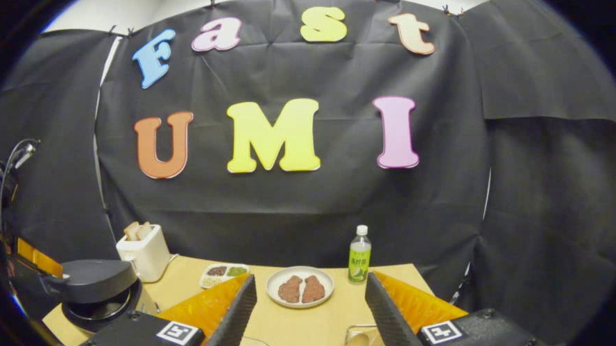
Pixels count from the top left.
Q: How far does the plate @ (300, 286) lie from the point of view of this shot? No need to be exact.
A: ~57 centimetres
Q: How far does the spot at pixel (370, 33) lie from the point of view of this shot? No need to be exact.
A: ~75 centimetres
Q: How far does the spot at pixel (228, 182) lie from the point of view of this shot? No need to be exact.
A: ~81 centimetres
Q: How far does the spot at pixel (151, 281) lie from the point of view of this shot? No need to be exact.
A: ~51 centimetres
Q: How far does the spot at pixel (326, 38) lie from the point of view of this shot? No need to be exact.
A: ~77 centimetres
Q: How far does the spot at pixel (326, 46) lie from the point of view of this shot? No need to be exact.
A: ~77 centimetres
